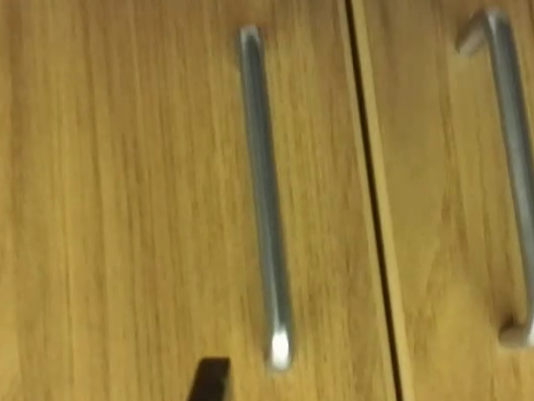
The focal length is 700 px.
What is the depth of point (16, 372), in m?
0.221
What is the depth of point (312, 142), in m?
0.236
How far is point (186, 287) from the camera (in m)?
0.227
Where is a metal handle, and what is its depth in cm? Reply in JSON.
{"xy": [274, 280], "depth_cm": 21.2}
